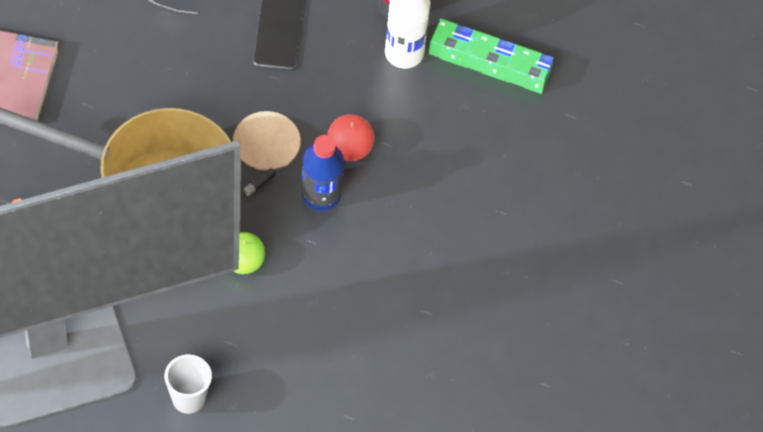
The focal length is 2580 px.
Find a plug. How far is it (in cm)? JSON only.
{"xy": [259, 181], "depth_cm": 390.4}
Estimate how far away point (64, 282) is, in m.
3.556
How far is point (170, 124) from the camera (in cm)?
387.2
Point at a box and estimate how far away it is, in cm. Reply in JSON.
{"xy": [490, 56], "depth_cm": 400.5}
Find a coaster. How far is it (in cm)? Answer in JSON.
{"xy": [267, 140], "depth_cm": 395.0}
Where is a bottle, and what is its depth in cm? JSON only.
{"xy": [322, 175], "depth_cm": 380.9}
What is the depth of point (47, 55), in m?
3.975
